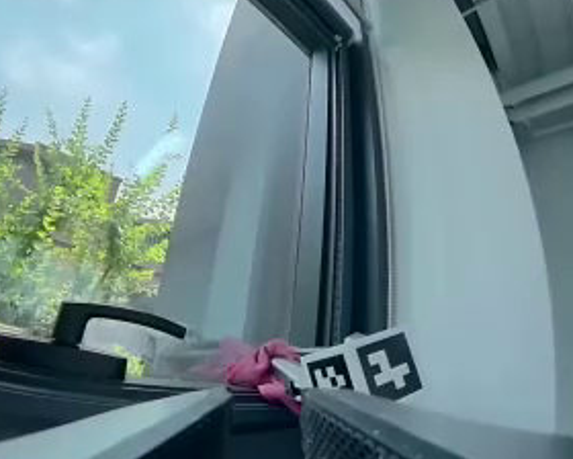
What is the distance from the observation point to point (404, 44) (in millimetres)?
627

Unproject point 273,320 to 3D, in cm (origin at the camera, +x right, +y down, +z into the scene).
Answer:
(-2.1, 14.9, 49.3)

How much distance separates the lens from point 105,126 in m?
0.340

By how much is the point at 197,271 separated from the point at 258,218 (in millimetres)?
151

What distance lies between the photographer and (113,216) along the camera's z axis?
0.335 meters

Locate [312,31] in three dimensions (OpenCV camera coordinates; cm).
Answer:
(6.3, -45.0, 63.9)

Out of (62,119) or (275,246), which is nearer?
(62,119)

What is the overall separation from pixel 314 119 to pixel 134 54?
1.178 ft

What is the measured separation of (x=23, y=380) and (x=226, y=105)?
0.478 metres

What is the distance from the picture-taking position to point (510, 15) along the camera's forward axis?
1197 millimetres

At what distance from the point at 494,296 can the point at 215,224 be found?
40.3 cm

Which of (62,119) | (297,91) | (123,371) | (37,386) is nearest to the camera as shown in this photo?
(37,386)

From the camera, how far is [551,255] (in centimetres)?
143.3

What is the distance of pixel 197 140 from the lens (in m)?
0.450

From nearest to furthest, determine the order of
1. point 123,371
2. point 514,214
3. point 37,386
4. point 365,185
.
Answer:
point 37,386 → point 123,371 → point 514,214 → point 365,185

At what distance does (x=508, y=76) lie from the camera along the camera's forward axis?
1.518 meters

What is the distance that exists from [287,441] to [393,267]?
0.299 meters

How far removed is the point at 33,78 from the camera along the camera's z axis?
27.1 cm

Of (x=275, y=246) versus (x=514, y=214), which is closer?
(x=514, y=214)

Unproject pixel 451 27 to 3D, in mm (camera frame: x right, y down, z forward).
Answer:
(348, -421, 548)

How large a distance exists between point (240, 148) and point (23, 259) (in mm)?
366

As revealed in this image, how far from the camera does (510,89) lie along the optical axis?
5.140 ft
